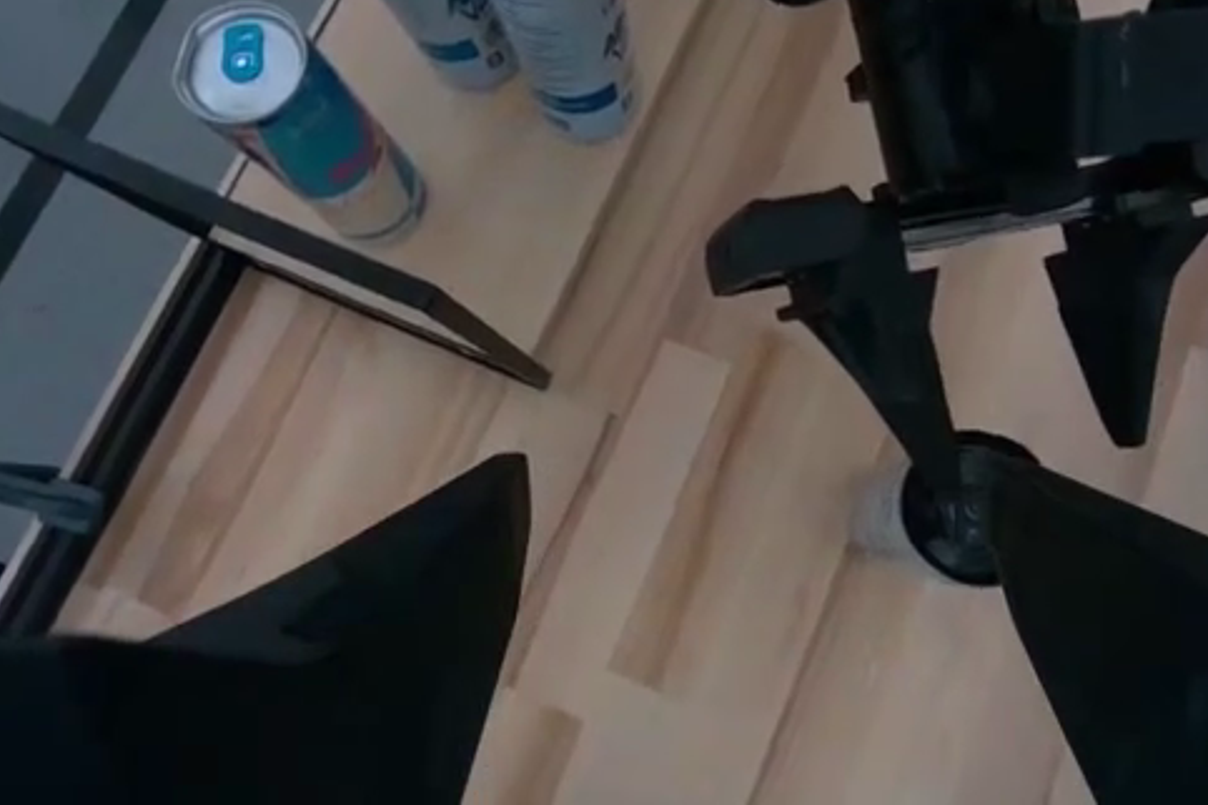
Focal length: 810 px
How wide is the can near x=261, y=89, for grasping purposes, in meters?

around 0.048 meters

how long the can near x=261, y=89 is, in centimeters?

around 13.1 centimeters

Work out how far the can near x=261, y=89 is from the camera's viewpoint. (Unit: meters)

around 0.306 meters

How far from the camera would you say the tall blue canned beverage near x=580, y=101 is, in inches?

around 15.6 inches

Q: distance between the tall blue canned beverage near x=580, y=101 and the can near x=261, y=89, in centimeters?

around 14.3 centimeters

